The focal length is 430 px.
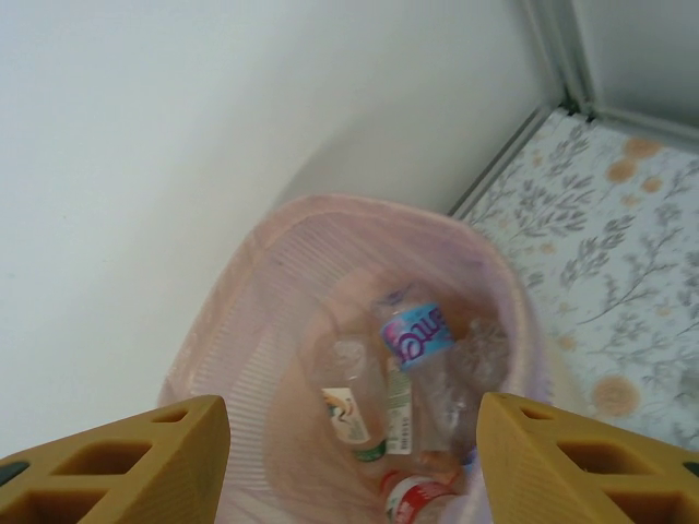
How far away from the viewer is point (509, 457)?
0.078m

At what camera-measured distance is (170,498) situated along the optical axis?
0.067 metres

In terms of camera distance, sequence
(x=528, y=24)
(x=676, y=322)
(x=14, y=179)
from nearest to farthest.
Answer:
1. (x=14, y=179)
2. (x=676, y=322)
3. (x=528, y=24)

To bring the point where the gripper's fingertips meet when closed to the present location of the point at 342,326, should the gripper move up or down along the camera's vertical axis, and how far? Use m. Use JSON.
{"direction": "down", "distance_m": 0.032}

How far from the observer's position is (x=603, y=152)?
1.704 feet

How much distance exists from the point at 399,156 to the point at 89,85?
33.0cm

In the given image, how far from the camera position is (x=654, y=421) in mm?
385

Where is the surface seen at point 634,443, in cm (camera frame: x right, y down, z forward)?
(4.6, 3.0, 6.9)

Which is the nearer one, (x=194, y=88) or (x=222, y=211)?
(x=194, y=88)

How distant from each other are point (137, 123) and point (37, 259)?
0.490 feet

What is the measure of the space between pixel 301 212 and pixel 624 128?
435 millimetres

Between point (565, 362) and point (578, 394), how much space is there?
3.4 centimetres

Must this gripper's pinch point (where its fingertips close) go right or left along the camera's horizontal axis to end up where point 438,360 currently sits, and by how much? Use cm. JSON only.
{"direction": "right", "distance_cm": 7.0}

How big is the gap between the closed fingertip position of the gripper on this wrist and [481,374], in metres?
0.276

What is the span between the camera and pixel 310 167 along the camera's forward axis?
18.59 inches

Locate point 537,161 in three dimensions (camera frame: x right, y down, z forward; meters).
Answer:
(0.248, -0.133, 0.568)

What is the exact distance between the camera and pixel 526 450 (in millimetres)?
71

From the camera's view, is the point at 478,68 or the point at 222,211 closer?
the point at 222,211

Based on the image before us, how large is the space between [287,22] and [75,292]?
32.0 cm

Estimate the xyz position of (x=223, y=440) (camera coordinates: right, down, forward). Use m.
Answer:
(-0.027, 0.038, 0.092)

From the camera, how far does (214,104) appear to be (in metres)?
0.384

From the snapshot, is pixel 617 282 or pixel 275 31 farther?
pixel 617 282

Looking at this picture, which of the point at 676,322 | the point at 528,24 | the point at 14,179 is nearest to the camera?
the point at 14,179

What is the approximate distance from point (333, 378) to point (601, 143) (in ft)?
1.412

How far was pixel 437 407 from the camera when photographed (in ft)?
1.206

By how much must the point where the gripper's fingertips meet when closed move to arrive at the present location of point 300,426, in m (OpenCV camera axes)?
(-0.049, 0.128, 0.327)

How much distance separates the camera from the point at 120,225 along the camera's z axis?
0.397 metres
